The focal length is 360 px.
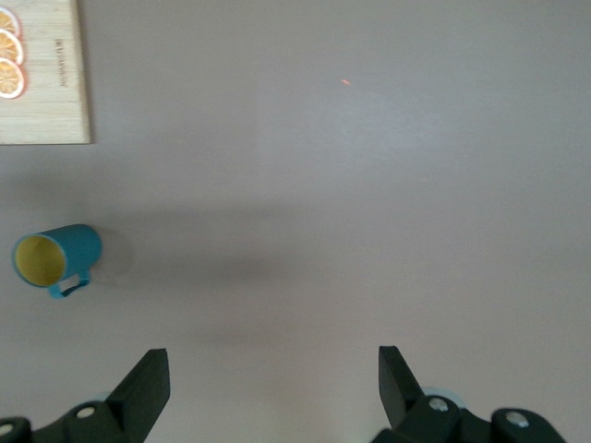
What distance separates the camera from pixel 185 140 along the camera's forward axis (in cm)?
56.9

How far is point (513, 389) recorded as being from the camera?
619 mm

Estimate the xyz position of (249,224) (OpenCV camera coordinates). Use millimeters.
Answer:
(-79, 3, 589)

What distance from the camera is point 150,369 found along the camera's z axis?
0.133 metres

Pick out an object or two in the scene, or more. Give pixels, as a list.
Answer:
- cup (56,258)

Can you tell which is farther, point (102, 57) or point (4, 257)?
point (4, 257)

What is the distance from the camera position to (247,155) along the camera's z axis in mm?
569

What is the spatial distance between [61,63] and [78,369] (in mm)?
526

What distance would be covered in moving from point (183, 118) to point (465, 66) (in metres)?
0.440

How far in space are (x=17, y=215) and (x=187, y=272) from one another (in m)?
0.308

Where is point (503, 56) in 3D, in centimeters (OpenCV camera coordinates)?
(30.7, -24.8, 52.8)

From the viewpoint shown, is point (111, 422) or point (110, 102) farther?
point (110, 102)

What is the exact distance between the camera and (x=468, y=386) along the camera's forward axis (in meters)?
0.621

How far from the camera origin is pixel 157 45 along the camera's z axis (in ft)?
1.791

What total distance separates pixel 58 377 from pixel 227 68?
0.628m

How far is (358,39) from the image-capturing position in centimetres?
53.2

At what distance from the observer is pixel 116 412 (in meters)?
0.112
